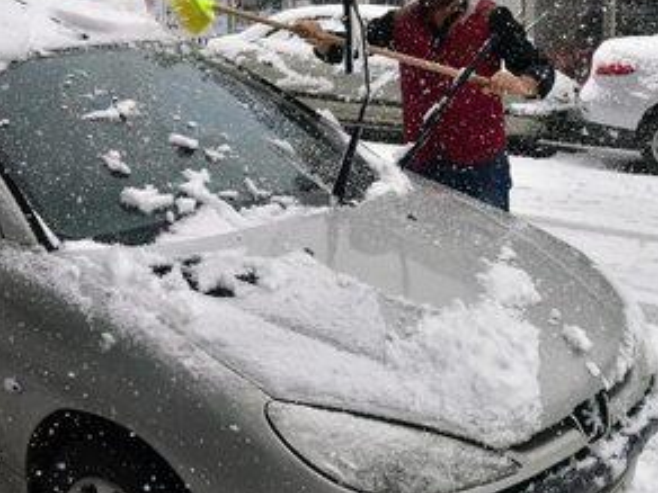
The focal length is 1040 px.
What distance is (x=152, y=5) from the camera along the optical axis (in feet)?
62.3

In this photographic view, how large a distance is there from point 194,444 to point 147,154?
1100mm

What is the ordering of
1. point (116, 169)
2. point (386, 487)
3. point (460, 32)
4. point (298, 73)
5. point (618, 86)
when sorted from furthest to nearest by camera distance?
1. point (298, 73)
2. point (618, 86)
3. point (460, 32)
4. point (116, 169)
5. point (386, 487)

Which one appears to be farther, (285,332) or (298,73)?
(298,73)

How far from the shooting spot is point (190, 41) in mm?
3733

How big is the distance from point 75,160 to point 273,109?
3.09ft

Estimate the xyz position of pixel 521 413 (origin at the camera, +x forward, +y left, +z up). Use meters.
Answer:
(2.37, -0.41, -0.36)

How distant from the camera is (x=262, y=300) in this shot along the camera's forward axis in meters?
2.46

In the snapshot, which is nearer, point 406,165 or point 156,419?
point 156,419

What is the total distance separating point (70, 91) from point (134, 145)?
281mm

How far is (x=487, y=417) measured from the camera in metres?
2.32

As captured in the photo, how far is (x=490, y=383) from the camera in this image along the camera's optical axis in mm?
2396

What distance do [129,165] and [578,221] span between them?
15.6 ft

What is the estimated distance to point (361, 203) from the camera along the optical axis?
323 centimetres

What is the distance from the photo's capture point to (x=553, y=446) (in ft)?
7.89

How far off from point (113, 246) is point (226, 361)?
56 cm

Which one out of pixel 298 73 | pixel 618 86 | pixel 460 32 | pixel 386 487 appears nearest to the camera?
pixel 386 487

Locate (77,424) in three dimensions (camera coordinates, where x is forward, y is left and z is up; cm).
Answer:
(242, 59, -42)

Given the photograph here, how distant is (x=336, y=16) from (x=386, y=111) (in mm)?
1373

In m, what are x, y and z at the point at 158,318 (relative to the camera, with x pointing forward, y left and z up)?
(2.34, 0.39, -0.16)

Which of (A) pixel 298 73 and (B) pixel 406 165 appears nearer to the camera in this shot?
(B) pixel 406 165

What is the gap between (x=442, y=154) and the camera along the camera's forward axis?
13.5 feet

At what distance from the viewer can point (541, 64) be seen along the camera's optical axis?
3.85 m
